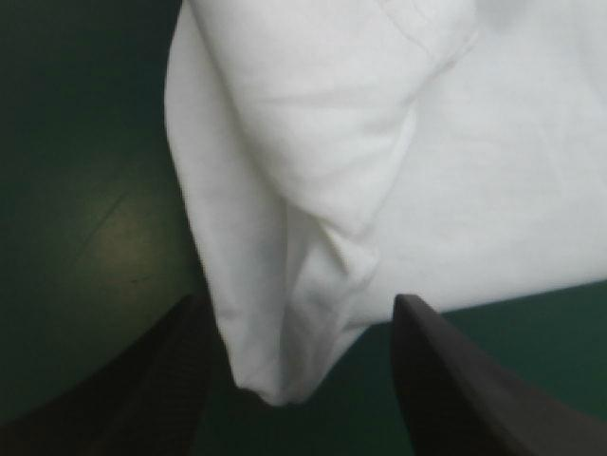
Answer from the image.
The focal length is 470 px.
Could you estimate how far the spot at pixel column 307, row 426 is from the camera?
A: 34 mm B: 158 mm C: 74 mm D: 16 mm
B
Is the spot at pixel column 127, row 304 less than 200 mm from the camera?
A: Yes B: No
A
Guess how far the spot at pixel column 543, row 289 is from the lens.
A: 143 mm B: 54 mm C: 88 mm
A
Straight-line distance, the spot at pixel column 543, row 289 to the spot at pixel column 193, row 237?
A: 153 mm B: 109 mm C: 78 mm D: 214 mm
B
